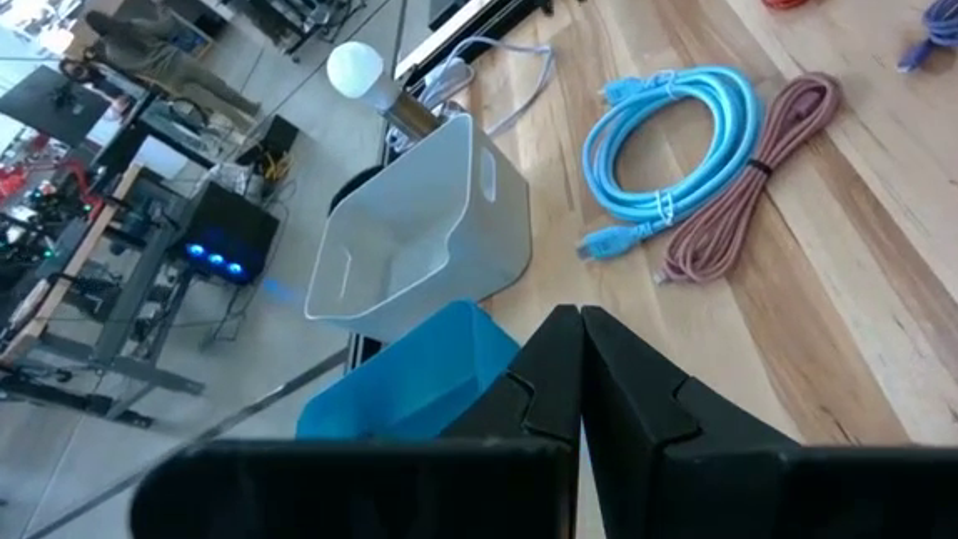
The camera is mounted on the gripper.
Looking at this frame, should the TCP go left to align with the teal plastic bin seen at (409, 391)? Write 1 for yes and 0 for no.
1
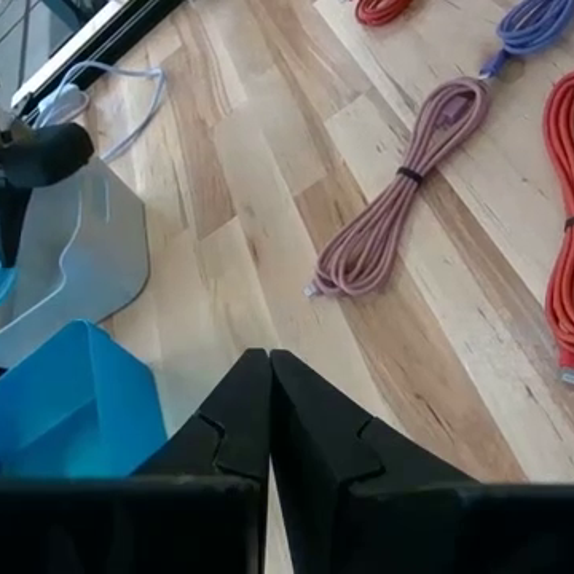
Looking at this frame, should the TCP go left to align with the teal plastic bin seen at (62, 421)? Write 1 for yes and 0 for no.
1
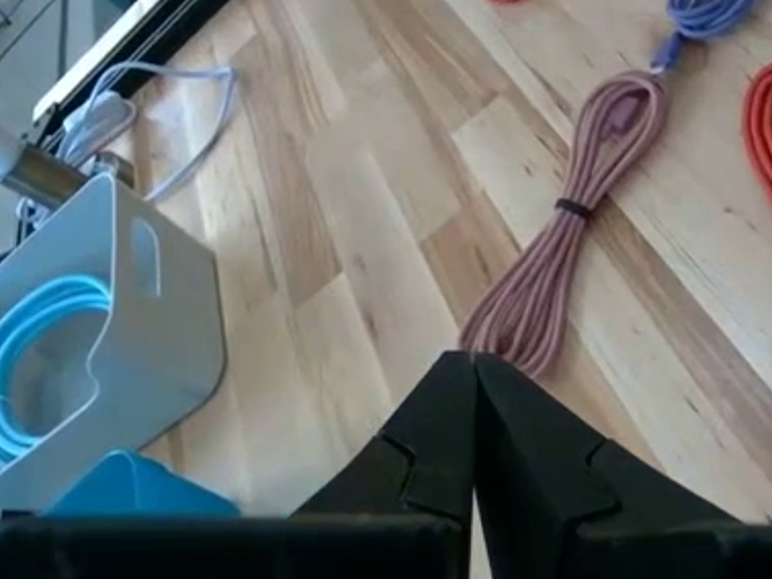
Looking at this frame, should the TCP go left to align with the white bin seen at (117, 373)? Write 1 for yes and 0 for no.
1
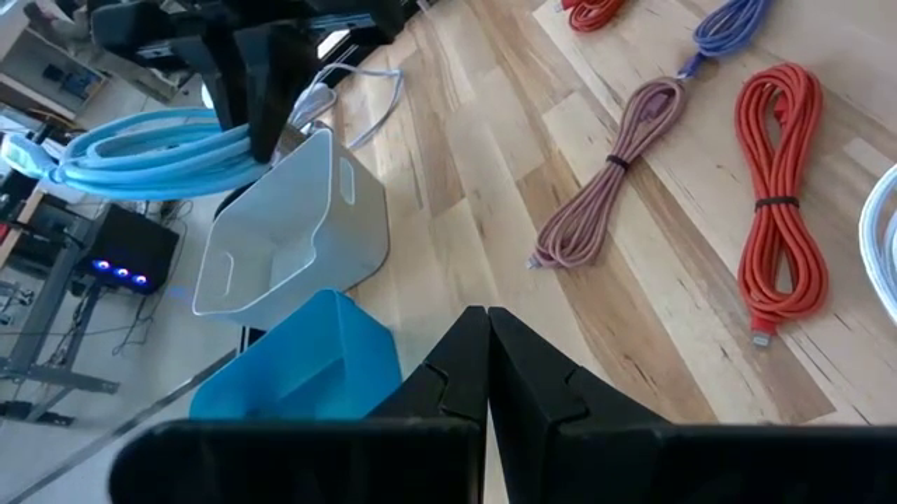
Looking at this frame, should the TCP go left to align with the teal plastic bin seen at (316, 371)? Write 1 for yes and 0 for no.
1
